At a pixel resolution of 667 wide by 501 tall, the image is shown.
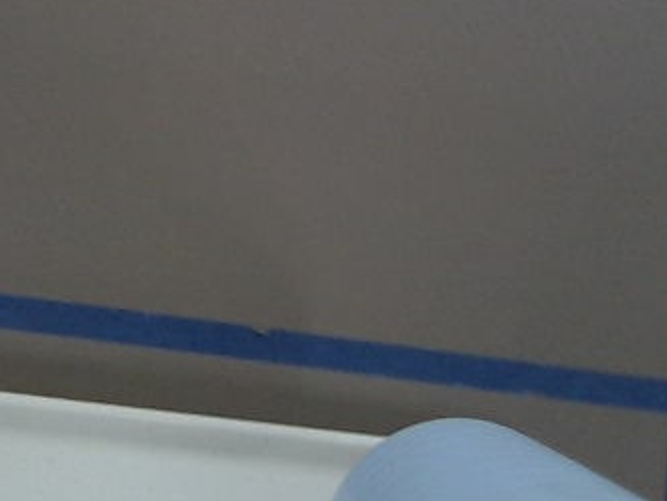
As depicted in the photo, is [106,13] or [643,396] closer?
[106,13]

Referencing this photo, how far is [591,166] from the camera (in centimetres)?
30.2

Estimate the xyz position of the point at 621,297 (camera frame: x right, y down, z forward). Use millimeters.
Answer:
(89, 14, 301)

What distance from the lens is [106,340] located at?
27.6cm

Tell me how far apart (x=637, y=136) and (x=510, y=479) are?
174 mm

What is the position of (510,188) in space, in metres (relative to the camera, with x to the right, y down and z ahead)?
(0.055, -0.019, 0.297)

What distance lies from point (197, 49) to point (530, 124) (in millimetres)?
107

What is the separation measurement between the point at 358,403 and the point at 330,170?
0.071 metres

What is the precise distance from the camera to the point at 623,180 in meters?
0.303

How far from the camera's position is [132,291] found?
0.277 m

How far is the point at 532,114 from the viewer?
0.982ft

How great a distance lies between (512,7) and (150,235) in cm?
13.5

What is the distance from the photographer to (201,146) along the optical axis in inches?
11.12

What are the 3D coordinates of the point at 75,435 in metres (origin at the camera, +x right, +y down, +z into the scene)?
(-0.074, 0.053, 0.270)

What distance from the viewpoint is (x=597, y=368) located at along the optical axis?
29.9 cm

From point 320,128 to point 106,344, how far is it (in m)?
0.092

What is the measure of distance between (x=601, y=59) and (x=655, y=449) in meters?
0.123

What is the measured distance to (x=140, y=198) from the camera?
279mm

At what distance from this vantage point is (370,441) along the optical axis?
11.17 inches
